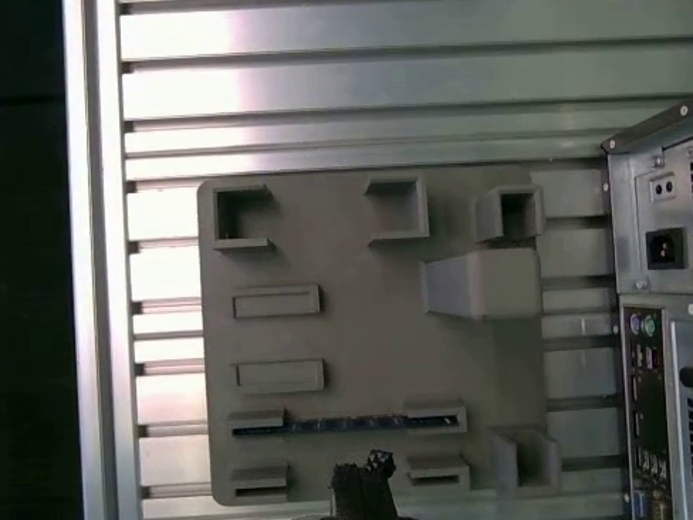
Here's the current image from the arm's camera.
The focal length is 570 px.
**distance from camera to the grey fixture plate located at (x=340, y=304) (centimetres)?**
About 36.2 cm.

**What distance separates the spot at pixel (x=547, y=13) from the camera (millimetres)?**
About 386 mm.

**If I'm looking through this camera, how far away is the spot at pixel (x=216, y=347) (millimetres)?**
About 355 mm.

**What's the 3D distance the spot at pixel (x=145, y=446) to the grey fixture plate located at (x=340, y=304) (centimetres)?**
About 15.6 cm.

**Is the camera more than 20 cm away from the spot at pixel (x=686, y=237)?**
Yes.

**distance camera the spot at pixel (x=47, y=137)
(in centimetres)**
About 116.8 cm.

